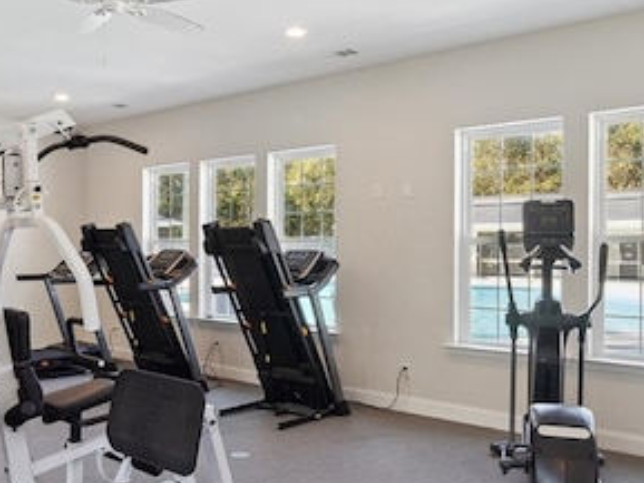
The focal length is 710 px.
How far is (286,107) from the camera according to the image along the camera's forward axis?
665 cm

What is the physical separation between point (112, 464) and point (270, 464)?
96 cm

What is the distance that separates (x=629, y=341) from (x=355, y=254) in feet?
7.40

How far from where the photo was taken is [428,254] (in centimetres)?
559

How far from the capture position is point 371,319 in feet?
19.4

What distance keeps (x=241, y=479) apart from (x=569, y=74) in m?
3.43

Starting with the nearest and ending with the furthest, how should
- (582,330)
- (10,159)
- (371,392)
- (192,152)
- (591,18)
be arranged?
(10,159)
(582,330)
(591,18)
(371,392)
(192,152)

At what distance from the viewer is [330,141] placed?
6.28m

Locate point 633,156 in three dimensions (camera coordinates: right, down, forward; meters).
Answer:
(2.02, -0.53, 4.79)

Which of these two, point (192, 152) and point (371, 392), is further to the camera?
point (192, 152)

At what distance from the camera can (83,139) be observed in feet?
9.29

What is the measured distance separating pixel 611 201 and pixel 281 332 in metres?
2.51

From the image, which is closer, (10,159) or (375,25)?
(10,159)

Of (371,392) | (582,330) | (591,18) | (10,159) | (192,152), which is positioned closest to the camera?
(10,159)

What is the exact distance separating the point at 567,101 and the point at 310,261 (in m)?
2.13

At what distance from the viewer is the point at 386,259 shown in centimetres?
584

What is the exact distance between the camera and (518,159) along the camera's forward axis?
5281 millimetres

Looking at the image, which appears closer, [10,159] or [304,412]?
[10,159]

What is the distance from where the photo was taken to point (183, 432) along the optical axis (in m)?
2.51

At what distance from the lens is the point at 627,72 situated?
4763 millimetres

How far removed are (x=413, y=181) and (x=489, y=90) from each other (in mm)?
874

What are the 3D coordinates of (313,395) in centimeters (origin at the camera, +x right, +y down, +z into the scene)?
(-8, 122, 548)

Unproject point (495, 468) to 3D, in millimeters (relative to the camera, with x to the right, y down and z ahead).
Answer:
(1035, 1367, 4165)
